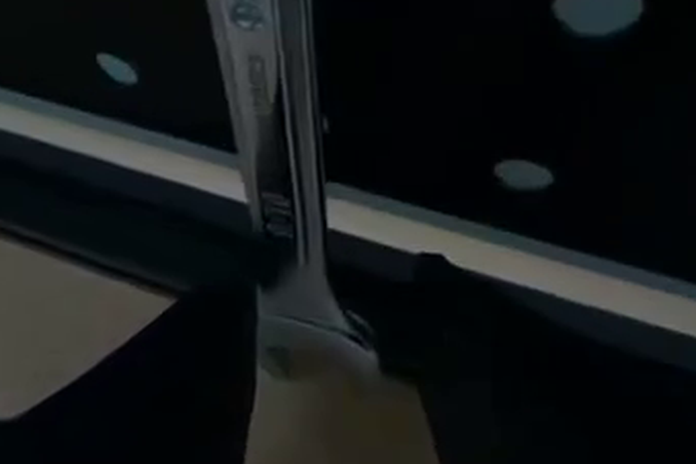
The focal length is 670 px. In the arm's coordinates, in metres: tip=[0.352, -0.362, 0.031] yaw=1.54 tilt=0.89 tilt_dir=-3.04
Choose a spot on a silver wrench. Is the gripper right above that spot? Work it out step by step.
Silver wrench: at (265, 97)
Where the gripper would land: (330, 273)
Offset right in the image ≈ -0.003 m
Offset up in the image ≈ 0.006 m
Image right, in the arm's axes = (cos(yaw), sin(yaw)) = (cos(1.54), sin(1.54)) = (0.031, 1.000)
Image up, in the arm's axes = (-sin(yaw), cos(yaw)) = (-1.000, 0.031)
Move = offset right × image right + offset up × image up = -0.003 × (0.031, 1.000) + 0.006 × (-1.000, 0.031) = (-0.006, -0.003) m
Goal = tip + move = (0.352, -0.362) + (-0.006, -0.003) = (0.346, -0.365) m
Length of the move = √((-0.006)² + (-0.003)²) = 0.007 m
Lined up (within 0.02 m)? 0.007 < 0.02, so yes
